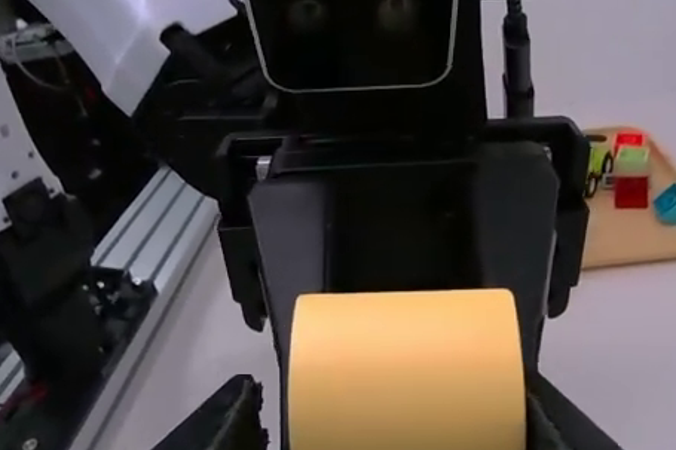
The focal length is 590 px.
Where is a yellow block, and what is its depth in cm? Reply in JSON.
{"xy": [407, 385], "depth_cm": 8.0}
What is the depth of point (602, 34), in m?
0.81
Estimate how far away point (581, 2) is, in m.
0.79
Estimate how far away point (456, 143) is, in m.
0.15
